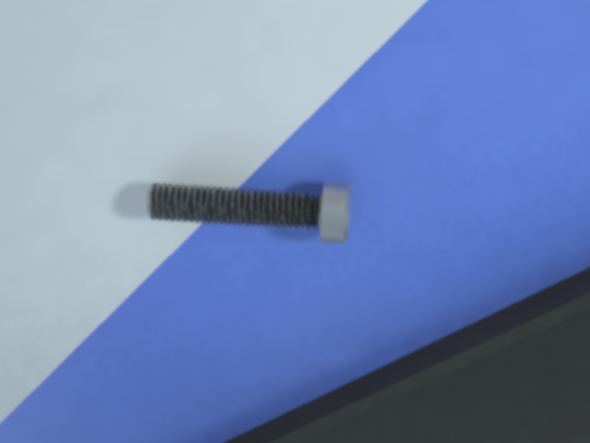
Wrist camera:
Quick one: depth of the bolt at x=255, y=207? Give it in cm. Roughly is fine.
28 cm.
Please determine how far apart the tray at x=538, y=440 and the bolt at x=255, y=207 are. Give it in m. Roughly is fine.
0.19 m.
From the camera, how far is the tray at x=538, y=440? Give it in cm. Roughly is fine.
34 cm.
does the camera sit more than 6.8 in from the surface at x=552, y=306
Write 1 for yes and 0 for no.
1
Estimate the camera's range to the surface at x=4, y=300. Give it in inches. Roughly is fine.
13 in.
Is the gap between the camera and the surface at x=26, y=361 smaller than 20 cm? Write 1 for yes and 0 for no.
0
